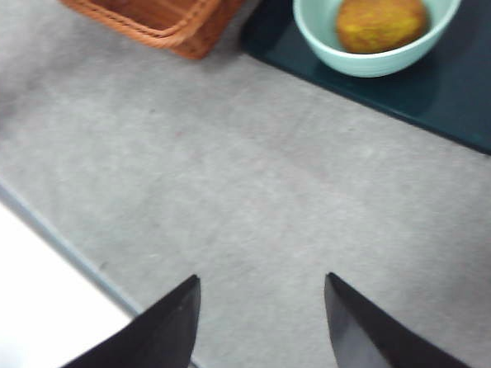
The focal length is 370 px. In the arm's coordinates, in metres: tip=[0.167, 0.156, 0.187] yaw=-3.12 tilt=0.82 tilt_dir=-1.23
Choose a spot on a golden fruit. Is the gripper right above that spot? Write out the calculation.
Golden fruit: at (381, 22)
Going straight down, the gripper lands at: (331, 324)
Error right in the image ≈ 0.059 m
Error up in the image ≈ 0.214 m
Image right, in the arm's axes = (cos(yaw), sin(yaw)) = (cos(-3.12), sin(-3.12)) = (-1.000, -0.022)
Image up, in the arm's axes = (-sin(yaw), cos(yaw)) = (0.022, -1.000)
Move = error right × image right + error up × image up = 0.059 × (-1.000, -0.022) + 0.214 × (0.022, -1.000) = (-0.054, -0.215) m
Goal = tip + move = (0.167, 0.156) + (-0.054, -0.215) = (0.113, -0.059) m
Distance to move = √((-0.054)² + (-0.215)²) = 0.222 m
Lined up (within 0.02 m)? 0.222 ≥ 0.02, so no
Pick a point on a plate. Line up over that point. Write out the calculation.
Plate: at (461, 91)
Going straight down, the gripper lands at: (331, 324)
Error right in the image ≈ 0.114 m
Error up in the image ≈ 0.175 m
Image right, in the arm's axes = (cos(yaw), sin(yaw)) = (cos(-3.12), sin(-3.12)) = (-1.000, -0.022)
Image up, in the arm's axes = (-sin(yaw), cos(yaw)) = (0.022, -1.000)
Move = error right × image right + error up × image up = 0.114 × (-1.000, -0.022) + 0.175 × (0.022, -1.000) = (-0.110, -0.178) m
Goal = tip + move = (0.167, 0.156) + (-0.110, -0.178) = (0.057, -0.022) m
Distance to move = √((-0.110)² + (-0.178)²) = 0.209 m
Lined up before moving (within 0.02 m)? 0.209 ≥ 0.02, so no
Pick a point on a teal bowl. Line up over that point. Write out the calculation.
Teal bowl: at (365, 65)
Going straight down, the gripper lands at: (331, 324)
Error right in the image ≈ 0.044 m
Error up in the image ≈ 0.177 m
Image right, in the arm's axes = (cos(yaw), sin(yaw)) = (cos(-3.12), sin(-3.12)) = (-1.000, -0.022)
Image up, in the arm's axes = (-sin(yaw), cos(yaw)) = (0.022, -1.000)
Move = error right × image right + error up × image up = 0.044 × (-1.000, -0.022) + 0.177 × (0.022, -1.000) = (-0.040, -0.178) m
Goal = tip + move = (0.167, 0.156) + (-0.040, -0.178) = (0.127, -0.022) m
Distance to move = √((-0.040)² + (-0.178)²) = 0.182 m
Lined up before moving (within 0.02 m)? 0.182 ≥ 0.02, so no
